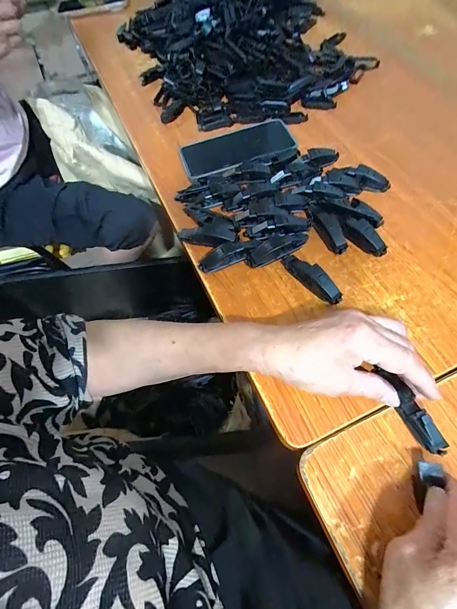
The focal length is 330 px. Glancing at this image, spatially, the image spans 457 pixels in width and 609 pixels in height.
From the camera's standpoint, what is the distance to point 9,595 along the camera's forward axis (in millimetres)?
153

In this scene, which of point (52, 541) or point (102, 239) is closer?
point (52, 541)

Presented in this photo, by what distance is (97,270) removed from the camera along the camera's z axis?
776mm

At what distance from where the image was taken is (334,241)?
15.16 inches

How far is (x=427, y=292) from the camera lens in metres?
0.353

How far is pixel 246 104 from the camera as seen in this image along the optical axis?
0.555 meters

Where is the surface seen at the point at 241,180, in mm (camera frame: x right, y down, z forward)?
(18, -171, 450)

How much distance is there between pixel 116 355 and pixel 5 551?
0.167 m

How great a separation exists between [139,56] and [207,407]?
790 millimetres

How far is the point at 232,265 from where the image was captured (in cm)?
38.8

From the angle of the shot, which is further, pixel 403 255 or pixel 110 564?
pixel 403 255

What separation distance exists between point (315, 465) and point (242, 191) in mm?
329

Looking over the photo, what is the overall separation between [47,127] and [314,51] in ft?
1.689

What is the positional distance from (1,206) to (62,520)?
61.2 cm

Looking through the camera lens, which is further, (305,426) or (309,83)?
(309,83)

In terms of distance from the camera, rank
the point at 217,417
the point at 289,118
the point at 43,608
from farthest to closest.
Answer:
the point at 217,417 → the point at 289,118 → the point at 43,608

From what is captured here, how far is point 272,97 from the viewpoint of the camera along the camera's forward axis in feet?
1.785

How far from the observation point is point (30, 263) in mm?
775

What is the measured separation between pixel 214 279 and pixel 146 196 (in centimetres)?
41.3

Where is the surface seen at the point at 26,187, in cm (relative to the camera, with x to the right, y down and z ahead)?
(-38.4, -22.3, 62.0)

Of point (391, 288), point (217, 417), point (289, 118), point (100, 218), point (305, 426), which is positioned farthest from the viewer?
point (217, 417)

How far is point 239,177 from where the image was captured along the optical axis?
45.1cm

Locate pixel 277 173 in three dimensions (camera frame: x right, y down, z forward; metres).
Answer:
(0.067, -0.179, 0.446)
